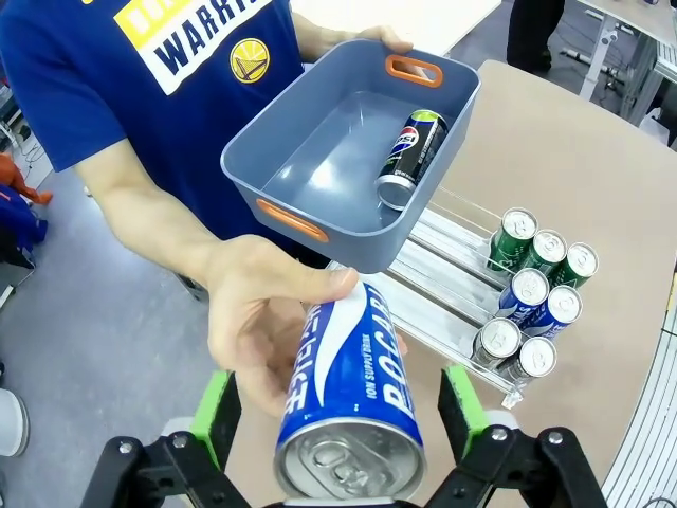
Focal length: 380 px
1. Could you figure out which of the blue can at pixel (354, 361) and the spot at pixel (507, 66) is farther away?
the spot at pixel (507, 66)
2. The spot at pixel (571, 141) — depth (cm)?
71.1cm
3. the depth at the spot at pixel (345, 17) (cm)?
103.4cm
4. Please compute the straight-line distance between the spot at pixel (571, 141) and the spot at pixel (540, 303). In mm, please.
494mm
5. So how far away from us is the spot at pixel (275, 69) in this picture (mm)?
486mm
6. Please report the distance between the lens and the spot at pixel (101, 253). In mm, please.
1877mm
